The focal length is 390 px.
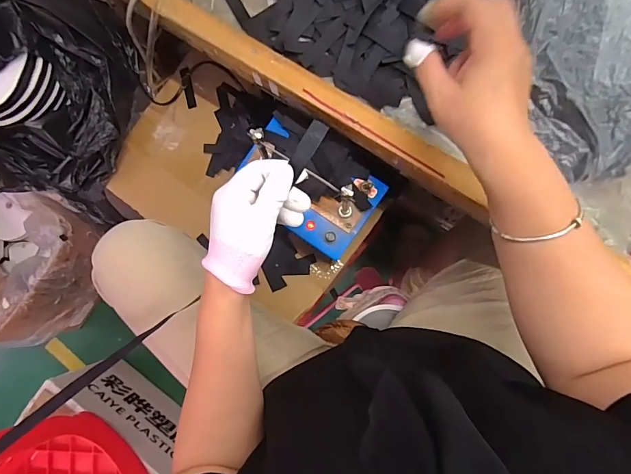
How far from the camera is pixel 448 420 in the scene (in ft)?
0.834

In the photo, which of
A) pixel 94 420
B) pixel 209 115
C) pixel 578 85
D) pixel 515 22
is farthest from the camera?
pixel 94 420

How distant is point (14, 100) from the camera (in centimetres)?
57.4

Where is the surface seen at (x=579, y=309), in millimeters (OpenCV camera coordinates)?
(196, 57, 320)

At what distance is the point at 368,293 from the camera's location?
722 millimetres

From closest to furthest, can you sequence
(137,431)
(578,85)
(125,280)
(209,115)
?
(578,85) → (125,280) → (209,115) → (137,431)

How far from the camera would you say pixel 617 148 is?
40.9cm

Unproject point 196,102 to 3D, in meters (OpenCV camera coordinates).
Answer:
(-0.207, -0.225, 0.647)

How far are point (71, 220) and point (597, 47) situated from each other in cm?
90.3

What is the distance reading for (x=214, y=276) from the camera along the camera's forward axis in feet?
1.096

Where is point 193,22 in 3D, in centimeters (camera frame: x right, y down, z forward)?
(-13.9, -23.8, 43.1)

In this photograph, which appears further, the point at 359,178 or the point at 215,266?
the point at 359,178

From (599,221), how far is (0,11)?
83.2 centimetres

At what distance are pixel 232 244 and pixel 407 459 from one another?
0.669 feet

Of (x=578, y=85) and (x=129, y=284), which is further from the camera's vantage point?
(x=129, y=284)

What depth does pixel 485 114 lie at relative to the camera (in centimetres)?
30.5

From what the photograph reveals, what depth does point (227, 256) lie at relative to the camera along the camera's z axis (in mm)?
329

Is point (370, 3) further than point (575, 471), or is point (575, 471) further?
point (370, 3)

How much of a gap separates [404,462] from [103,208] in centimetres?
64.0

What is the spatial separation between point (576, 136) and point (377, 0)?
245mm

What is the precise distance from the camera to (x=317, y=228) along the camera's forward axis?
0.501m

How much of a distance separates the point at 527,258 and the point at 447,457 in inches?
7.02

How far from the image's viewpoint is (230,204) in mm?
341
